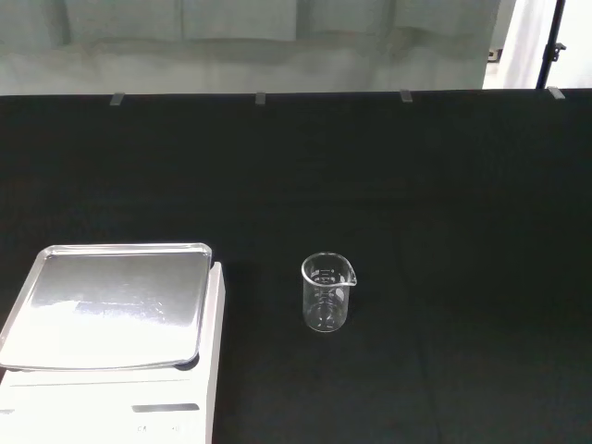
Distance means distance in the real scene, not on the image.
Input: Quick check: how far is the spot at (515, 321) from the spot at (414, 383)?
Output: About 15.1 cm.
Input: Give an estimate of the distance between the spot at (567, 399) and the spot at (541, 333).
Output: About 8.1 cm.
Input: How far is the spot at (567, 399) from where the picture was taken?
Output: About 56.8 cm.
